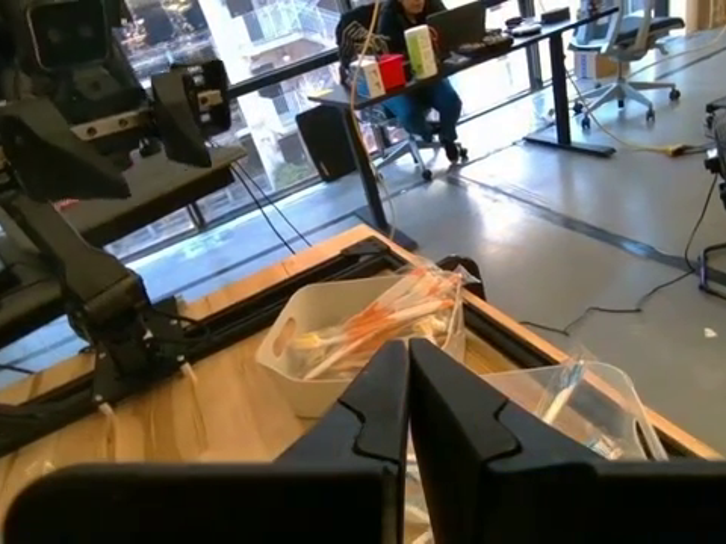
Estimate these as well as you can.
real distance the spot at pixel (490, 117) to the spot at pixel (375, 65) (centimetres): 196.6
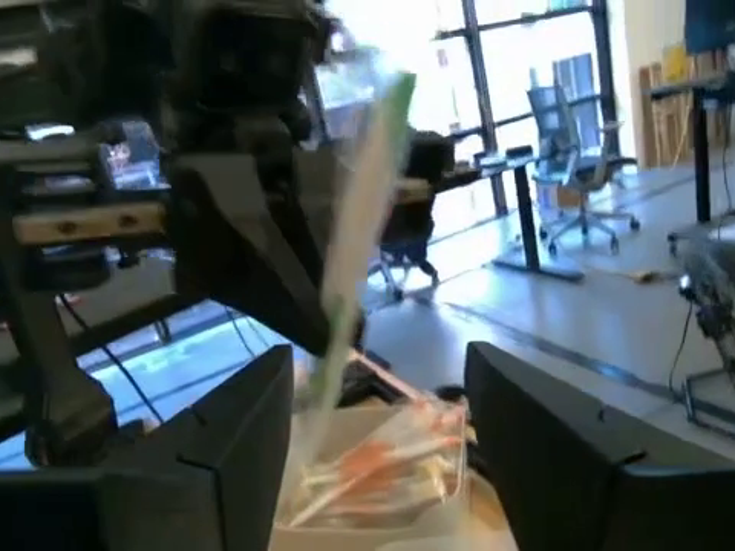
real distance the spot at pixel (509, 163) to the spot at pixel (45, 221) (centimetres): 281.0
